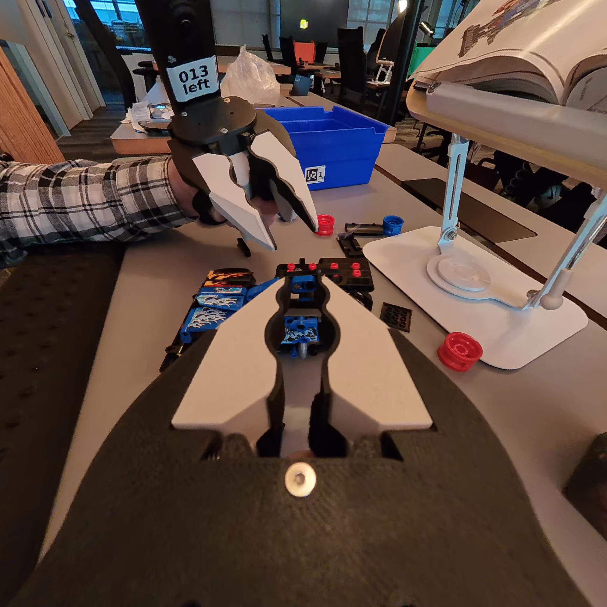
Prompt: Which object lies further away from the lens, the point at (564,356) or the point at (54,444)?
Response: point at (564,356)

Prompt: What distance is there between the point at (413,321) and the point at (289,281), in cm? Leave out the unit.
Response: 19.0

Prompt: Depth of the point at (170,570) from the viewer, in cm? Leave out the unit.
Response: 3.9

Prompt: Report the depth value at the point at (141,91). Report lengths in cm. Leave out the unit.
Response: 348.7

